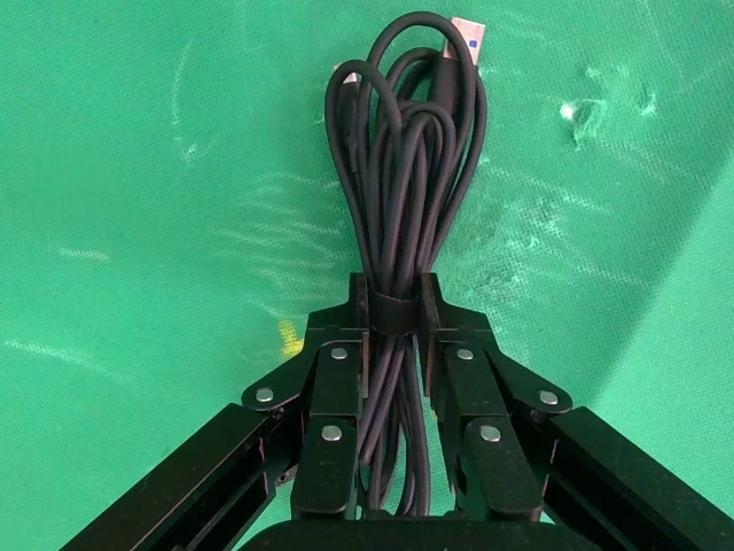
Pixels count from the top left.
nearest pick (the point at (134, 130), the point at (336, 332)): the point at (336, 332)
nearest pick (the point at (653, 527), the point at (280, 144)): the point at (653, 527)
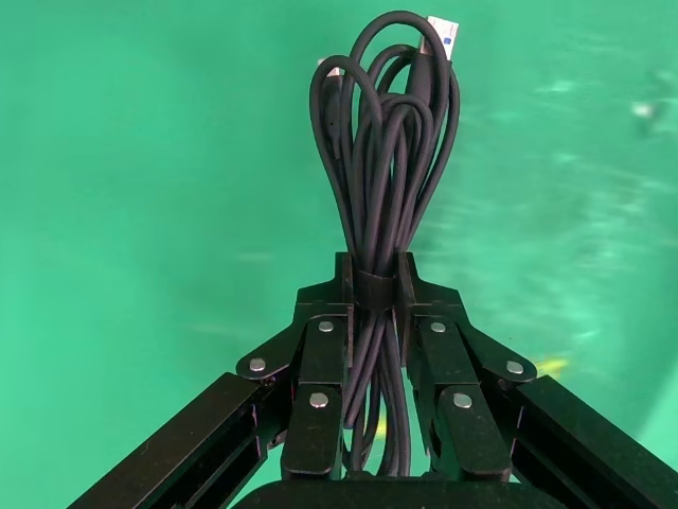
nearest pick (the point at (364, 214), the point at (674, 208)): the point at (364, 214)
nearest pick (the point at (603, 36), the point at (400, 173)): the point at (400, 173)
